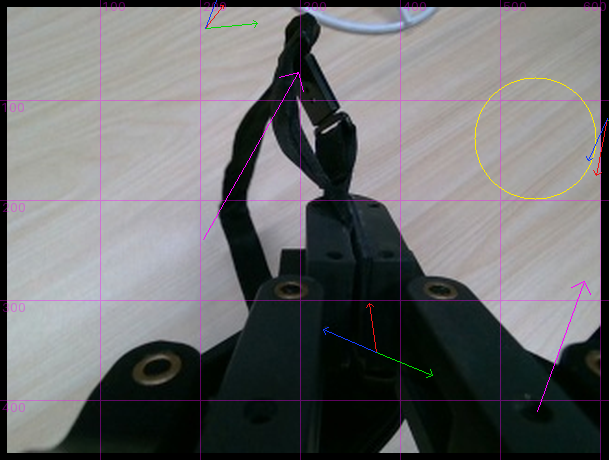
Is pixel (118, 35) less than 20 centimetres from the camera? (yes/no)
no
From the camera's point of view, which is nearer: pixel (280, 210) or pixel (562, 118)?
pixel (280, 210)
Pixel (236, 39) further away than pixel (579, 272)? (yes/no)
yes
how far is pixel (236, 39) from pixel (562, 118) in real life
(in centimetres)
23.3 centimetres
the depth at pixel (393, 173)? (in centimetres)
24.4 centimetres
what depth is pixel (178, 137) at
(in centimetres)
24.1 centimetres
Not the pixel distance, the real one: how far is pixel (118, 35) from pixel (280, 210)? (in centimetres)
16.6 centimetres
